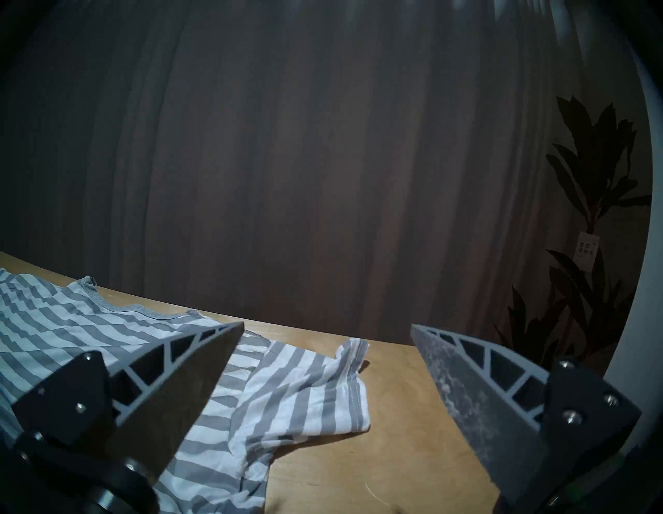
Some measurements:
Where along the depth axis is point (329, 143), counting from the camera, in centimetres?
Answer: About 93.0 centimetres.
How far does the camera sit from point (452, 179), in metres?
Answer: About 0.926 metres from the camera.
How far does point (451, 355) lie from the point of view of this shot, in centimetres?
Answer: Maybe 8.1 centimetres.
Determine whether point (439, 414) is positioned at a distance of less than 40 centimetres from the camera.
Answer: yes
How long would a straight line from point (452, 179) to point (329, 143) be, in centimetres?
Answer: 49.1 centimetres
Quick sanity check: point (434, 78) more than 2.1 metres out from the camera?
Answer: no
